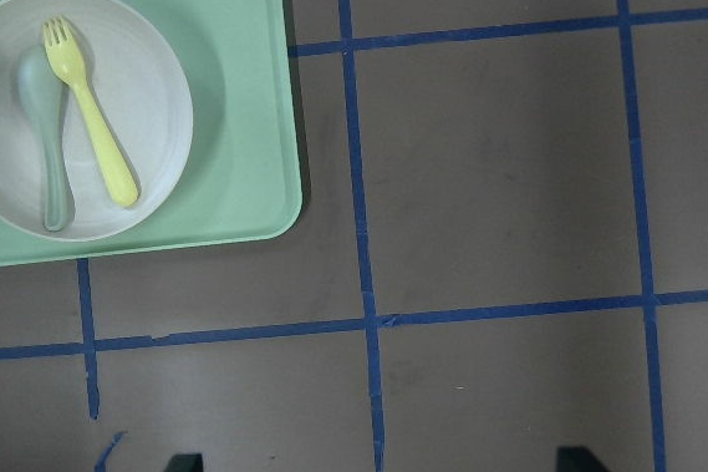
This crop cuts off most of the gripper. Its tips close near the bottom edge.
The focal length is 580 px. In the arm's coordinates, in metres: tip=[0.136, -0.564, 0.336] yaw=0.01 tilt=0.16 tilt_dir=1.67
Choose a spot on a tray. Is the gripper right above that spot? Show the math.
Tray: pixel (213, 5)
Going straight down, the gripper lands at: (357, 345)
Error right in the picture ~ -0.115 m
Error up in the picture ~ 0.290 m
Picture right, in the arm's axes = (cos(yaw), sin(yaw)) = (cos(0.01), sin(0.01)) = (1.000, 0.010)
Picture up, in the arm's axes = (-sin(yaw), cos(yaw)) = (-0.010, 1.000)
Move = error right * picture right + error up * picture up = -0.115 * (1.000, 0.010) + 0.290 * (-0.010, 1.000) = (-0.118, 0.289) m
Target = tip + move = (0.136, -0.564) + (-0.118, 0.289) = (0.018, -0.275) m
Distance to move = sqrt((-0.118)**2 + 0.289**2) = 0.312 m
Lined up (within 0.02 m)? 0.312 >= 0.02, so no
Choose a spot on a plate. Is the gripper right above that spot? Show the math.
Plate: pixel (136, 74)
Going straight down, the gripper lands at: (357, 345)
Error right in the picture ~ -0.183 m
Error up in the picture ~ 0.235 m
Picture right, in the arm's axes = (cos(yaw), sin(yaw)) = (cos(0.01), sin(0.01)) = (1.000, 0.010)
Picture up, in the arm's axes = (-sin(yaw), cos(yaw)) = (-0.010, 1.000)
Move = error right * picture right + error up * picture up = -0.183 * (1.000, 0.010) + 0.235 * (-0.010, 1.000) = (-0.185, 0.233) m
Target = tip + move = (0.136, -0.564) + (-0.185, 0.233) = (-0.049, -0.331) m
Distance to move = sqrt((-0.185)**2 + 0.233**2) = 0.298 m
Lined up (within 0.02 m)? 0.298 >= 0.02, so no
